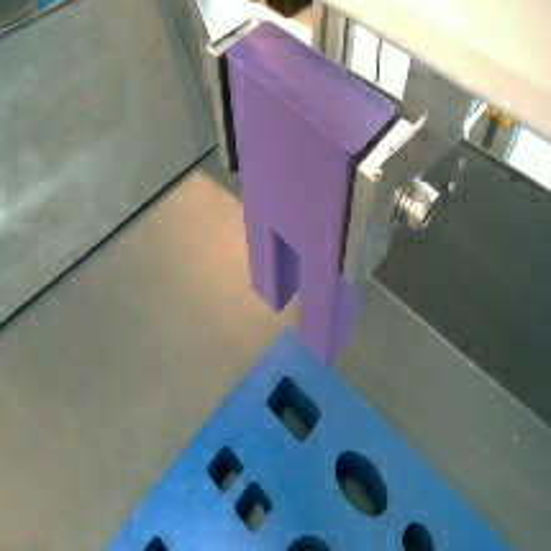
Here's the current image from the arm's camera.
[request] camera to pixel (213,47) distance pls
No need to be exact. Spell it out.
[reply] Thirteen centimetres
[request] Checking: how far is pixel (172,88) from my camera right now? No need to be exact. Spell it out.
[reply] Fifty-seven centimetres
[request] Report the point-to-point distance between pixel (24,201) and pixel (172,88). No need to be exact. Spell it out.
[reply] Twenty-two centimetres
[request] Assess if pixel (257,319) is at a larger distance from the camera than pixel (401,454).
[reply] Yes
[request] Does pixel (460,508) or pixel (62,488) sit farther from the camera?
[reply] Pixel (62,488)
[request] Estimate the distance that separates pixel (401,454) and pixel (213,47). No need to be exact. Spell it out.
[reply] Twenty-eight centimetres
